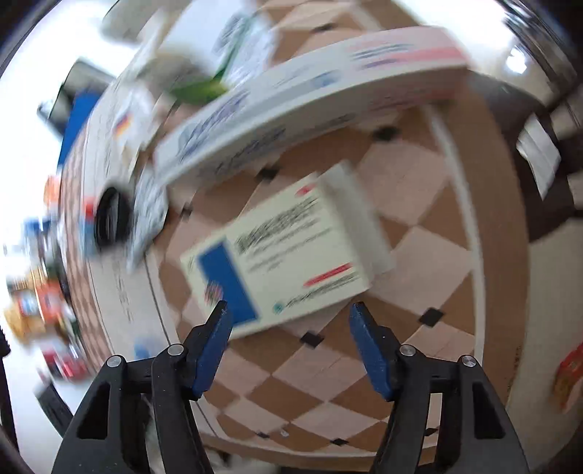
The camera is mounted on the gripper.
Along the viewing direction, how far away is pixel (335, 143), in millimetres?
138
Range to pixel (342, 366), in millimetres?
142
camera to pixel (334, 373) distance pls
Report lengths in millimetres.
144
Along the viewing direction, how far away is pixel (218, 185), in millimetres?
176
Distance of pixel (175, 245) from the lens, in millimetres?
193
